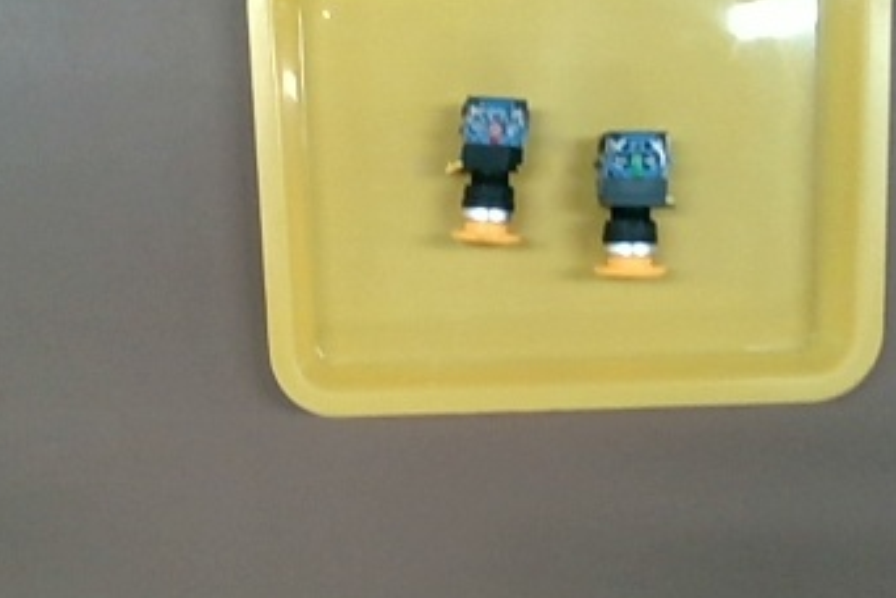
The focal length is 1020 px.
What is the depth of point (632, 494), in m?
0.592
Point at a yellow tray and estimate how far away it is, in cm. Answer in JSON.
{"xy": [724, 24], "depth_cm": 55.0}
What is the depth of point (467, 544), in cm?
60.7
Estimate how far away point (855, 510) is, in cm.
58.0
